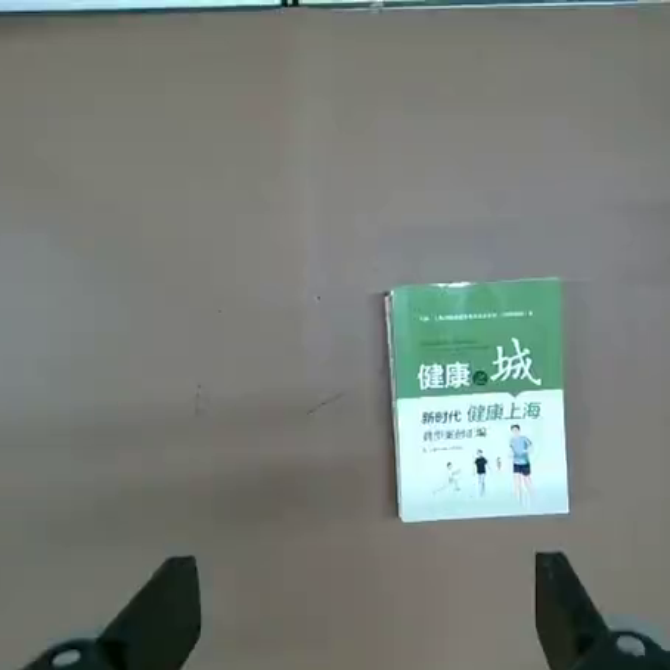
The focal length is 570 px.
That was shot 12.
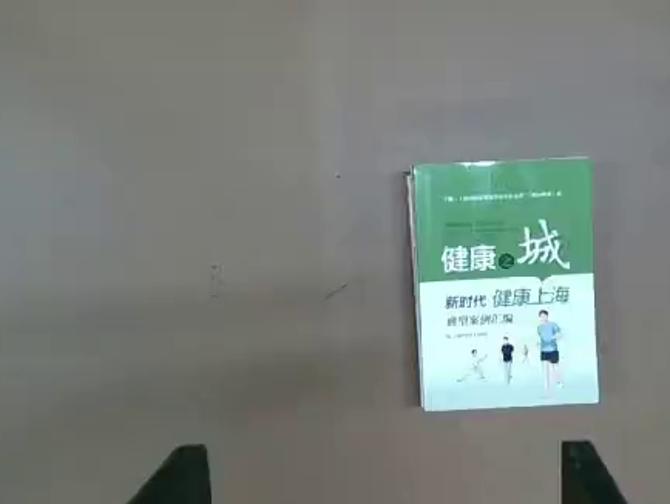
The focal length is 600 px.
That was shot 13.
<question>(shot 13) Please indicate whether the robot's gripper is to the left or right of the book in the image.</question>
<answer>left</answer>
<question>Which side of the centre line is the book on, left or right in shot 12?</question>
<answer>right</answer>
